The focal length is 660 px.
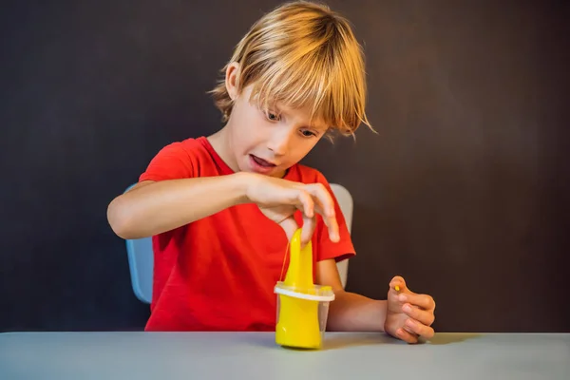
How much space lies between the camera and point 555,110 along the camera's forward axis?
67.7 inches

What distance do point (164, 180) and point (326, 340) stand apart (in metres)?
0.32

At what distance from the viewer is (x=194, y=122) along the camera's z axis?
162 cm

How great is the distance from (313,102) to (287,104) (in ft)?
0.14

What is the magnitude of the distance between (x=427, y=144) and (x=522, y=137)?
0.25 m

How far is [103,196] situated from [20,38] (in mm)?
411

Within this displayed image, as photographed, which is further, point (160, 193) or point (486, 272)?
point (486, 272)

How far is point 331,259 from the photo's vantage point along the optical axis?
1.32 meters

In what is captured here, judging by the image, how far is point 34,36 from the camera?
1543 mm

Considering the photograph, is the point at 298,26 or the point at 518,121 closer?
the point at 298,26

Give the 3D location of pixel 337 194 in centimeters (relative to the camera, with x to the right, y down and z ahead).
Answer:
(12, 1, 154)

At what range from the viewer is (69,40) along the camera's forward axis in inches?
61.4

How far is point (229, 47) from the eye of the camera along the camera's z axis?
5.31 feet

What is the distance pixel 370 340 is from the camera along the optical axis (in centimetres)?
92

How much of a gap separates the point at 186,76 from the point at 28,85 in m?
0.37

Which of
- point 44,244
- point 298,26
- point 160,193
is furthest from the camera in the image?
point 44,244

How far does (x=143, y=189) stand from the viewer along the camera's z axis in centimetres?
96

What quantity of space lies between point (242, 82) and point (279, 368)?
59cm

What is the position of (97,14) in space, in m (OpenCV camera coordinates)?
(-0.45, -0.42, 1.58)

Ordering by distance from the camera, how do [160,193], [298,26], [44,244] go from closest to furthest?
[160,193] → [298,26] → [44,244]

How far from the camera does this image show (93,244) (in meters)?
1.58

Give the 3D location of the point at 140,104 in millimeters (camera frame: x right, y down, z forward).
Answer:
(-349, -205, 1590)
